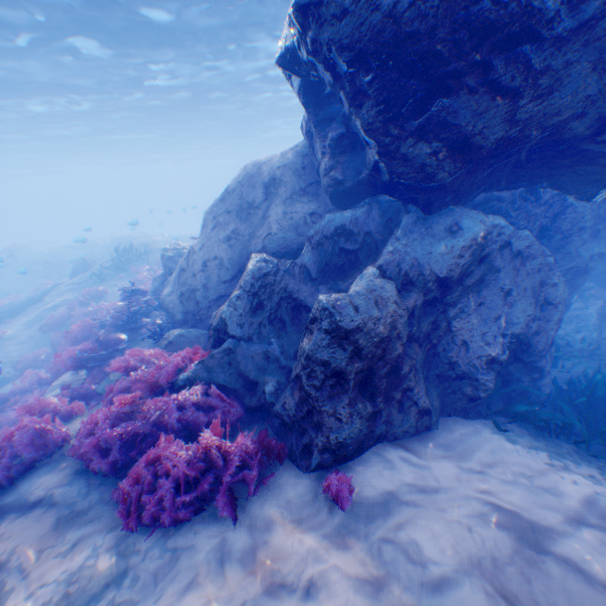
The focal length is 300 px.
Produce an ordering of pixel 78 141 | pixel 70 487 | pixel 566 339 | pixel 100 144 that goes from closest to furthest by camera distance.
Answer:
1. pixel 70 487
2. pixel 566 339
3. pixel 78 141
4. pixel 100 144

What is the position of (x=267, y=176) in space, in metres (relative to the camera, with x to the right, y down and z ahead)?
(-0.92, -3.26, 7.82)

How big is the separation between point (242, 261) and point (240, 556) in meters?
5.94

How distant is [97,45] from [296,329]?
18016 millimetres

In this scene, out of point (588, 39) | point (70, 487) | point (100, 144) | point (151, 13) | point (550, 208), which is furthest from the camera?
point (100, 144)

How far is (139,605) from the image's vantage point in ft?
9.26

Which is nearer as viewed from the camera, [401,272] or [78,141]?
[401,272]

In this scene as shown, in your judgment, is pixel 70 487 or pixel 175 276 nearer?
pixel 70 487

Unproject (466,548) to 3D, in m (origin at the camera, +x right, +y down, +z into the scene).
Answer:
(1.64, 2.46, 3.04)

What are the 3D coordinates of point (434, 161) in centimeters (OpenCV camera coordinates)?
(201, -217, 465)

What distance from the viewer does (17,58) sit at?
14562 millimetres

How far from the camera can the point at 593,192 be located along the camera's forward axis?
4.88 m

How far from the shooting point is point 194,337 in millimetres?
7621

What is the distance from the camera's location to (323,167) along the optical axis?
21.6 feet

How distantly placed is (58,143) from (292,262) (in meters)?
40.8

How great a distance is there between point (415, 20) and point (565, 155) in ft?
10.0

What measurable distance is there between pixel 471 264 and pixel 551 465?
10.8 ft

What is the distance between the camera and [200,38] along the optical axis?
578 inches

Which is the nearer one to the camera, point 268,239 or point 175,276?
point 268,239

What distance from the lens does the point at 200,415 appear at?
4.60m

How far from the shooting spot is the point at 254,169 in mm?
8125

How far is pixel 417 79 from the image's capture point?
13.7 feet

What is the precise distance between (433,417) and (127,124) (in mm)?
35132
